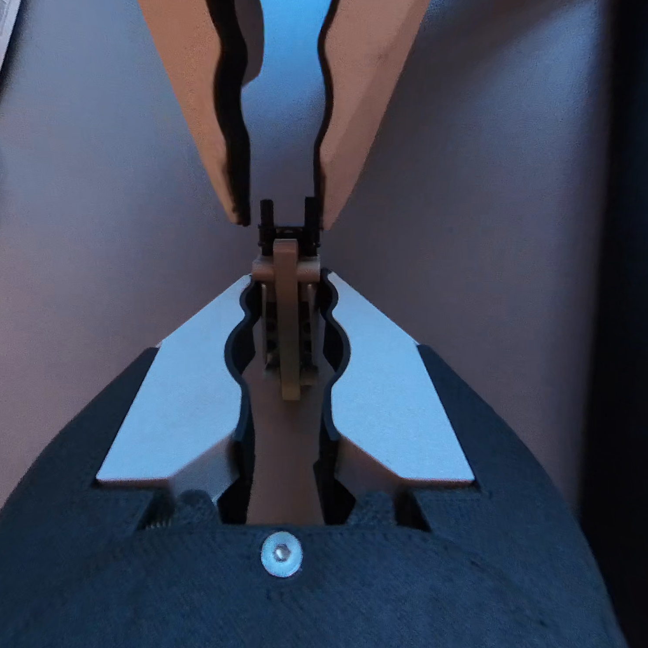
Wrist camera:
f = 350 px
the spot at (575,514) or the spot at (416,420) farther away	the spot at (575,514)
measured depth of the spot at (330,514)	154mm
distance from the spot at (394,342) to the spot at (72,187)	230mm
